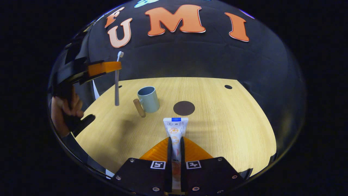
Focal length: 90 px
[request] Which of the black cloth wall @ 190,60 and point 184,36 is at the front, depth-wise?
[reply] point 184,36
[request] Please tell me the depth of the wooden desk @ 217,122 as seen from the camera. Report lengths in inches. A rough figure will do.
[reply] roughly 11 in
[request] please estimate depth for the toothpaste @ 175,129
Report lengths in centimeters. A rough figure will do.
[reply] roughly 15 cm
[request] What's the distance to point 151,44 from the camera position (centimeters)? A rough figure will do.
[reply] roughly 45 cm
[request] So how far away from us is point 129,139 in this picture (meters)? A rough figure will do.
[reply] roughly 0.25 m
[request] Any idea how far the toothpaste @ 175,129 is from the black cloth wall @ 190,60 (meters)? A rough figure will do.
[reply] roughly 0.51 m
